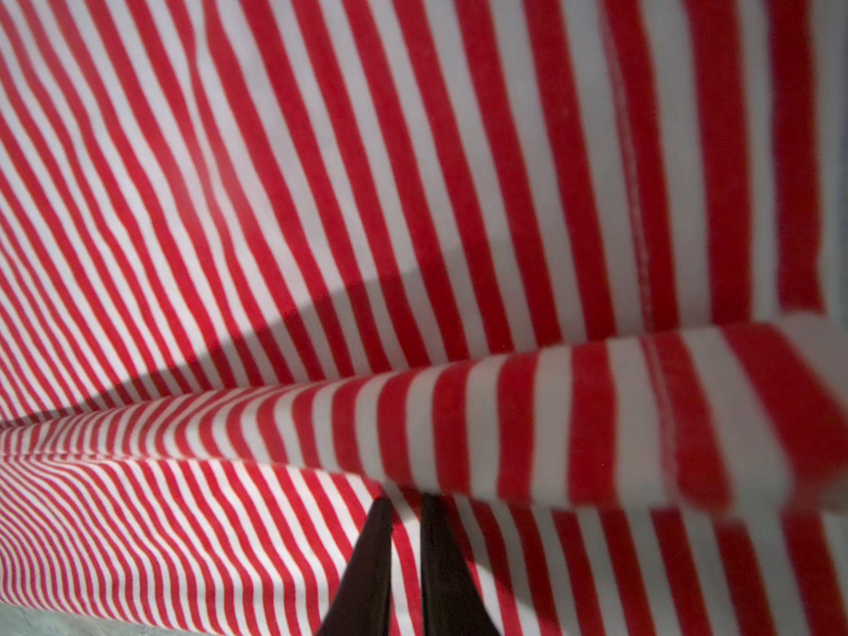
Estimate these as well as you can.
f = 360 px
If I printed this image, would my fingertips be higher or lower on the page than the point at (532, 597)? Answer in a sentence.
The fingertips are higher in the image.
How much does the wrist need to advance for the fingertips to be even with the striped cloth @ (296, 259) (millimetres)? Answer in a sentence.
Moving straight along its axis, the tool tip reaches the level of the striped cloth @ (296, 259) after 20 mm.
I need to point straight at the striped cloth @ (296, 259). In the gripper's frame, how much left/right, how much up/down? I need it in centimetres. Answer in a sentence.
The alignment correction needed for the striped cloth @ (296, 259) in the gripper frame is 2.5 cm left and 6.0 cm up.
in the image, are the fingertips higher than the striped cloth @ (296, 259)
No.
